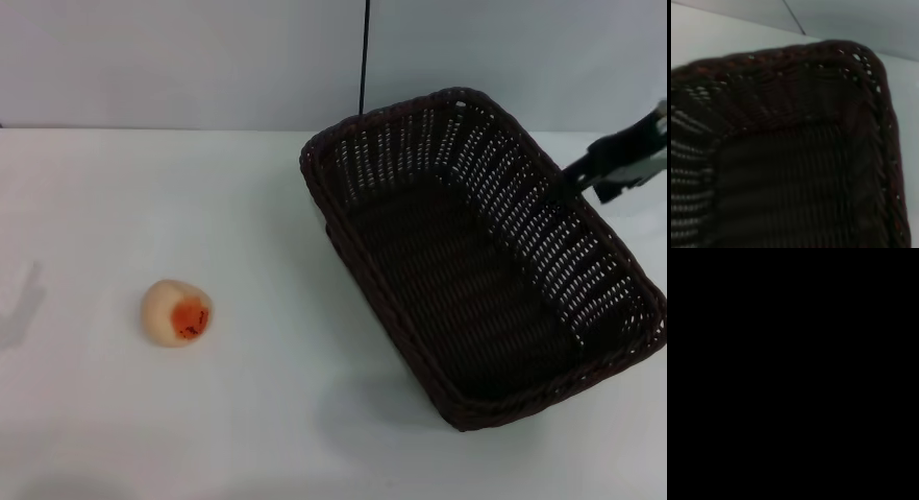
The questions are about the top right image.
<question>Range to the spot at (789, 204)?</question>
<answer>~0.335 metres</answer>
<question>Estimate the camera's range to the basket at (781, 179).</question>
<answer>~0.345 metres</answer>
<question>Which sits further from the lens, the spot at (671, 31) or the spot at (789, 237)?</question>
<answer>the spot at (671, 31)</answer>
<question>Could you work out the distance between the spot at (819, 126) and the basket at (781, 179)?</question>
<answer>~0.066 metres</answer>
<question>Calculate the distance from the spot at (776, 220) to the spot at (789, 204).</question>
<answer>~0.020 metres</answer>
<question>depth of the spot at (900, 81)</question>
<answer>~0.334 metres</answer>
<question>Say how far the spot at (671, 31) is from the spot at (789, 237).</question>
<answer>~0.307 metres</answer>
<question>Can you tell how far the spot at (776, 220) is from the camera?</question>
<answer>~0.335 metres</answer>
